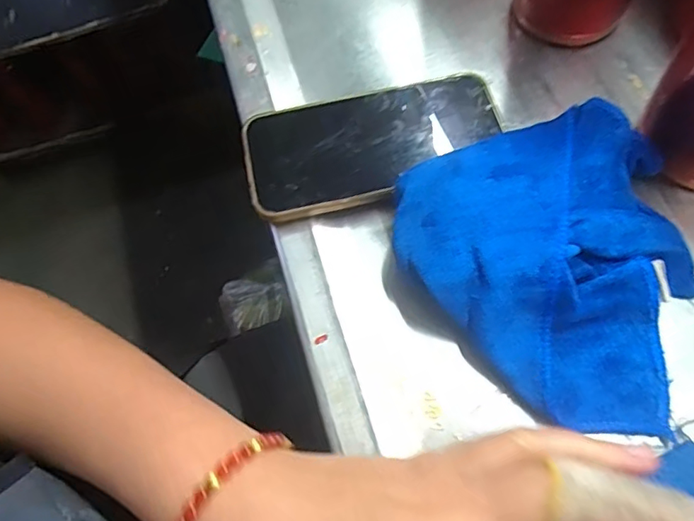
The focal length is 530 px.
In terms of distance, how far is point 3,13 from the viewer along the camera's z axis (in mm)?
912

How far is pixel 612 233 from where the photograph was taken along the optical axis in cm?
27.0

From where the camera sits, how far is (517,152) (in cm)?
29.1

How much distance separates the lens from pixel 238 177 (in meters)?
1.10

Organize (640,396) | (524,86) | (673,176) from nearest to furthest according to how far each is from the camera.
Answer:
1. (640,396)
2. (673,176)
3. (524,86)

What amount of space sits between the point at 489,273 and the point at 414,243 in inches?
1.67

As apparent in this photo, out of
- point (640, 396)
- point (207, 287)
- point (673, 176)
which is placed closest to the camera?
point (640, 396)

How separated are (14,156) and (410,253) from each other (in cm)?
110.2

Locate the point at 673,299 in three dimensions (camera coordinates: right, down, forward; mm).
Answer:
(176, 21, 272)

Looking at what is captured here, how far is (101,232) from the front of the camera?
1147 millimetres

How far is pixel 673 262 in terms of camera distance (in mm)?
275

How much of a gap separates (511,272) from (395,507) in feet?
0.40

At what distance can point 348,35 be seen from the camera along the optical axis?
1.251 ft

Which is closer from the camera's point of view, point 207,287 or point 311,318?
point 311,318

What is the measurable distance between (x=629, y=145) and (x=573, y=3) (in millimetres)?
105

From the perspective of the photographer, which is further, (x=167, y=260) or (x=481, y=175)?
(x=167, y=260)

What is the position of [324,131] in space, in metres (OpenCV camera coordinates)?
(-0.014, -0.081, 0.330)

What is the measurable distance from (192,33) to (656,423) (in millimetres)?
959

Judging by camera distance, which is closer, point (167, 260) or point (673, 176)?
point (673, 176)

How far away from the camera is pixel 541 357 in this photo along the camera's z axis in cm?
25.9

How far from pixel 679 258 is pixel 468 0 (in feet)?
0.75

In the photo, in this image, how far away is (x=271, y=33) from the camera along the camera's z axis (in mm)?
384

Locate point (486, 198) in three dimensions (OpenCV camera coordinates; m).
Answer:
(0.072, -0.032, 0.268)
